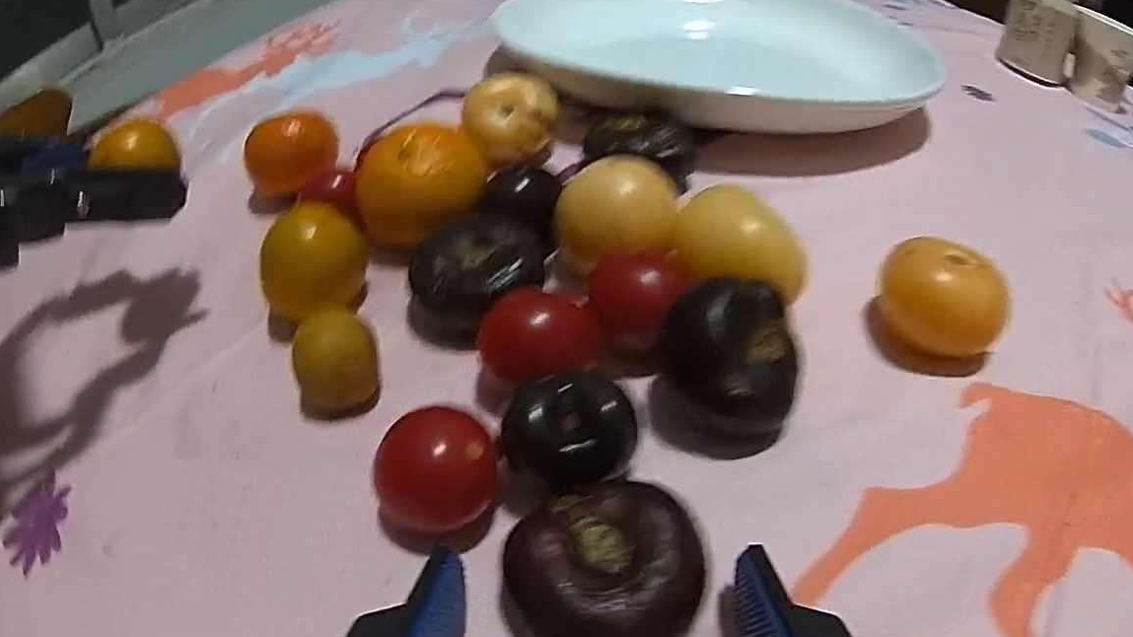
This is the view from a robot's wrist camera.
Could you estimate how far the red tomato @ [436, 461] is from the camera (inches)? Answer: The camera is 4.9 in from the red tomato @ [436, 461].
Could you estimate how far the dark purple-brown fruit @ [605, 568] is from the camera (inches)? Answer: The camera is 4.5 in from the dark purple-brown fruit @ [605, 568].
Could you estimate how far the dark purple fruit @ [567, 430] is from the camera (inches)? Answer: The camera is 5.1 in from the dark purple fruit @ [567, 430].
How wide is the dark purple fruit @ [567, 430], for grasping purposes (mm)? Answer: 30 mm wide.
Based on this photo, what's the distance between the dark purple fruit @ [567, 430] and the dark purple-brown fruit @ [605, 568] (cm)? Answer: Close to 3.1 cm.
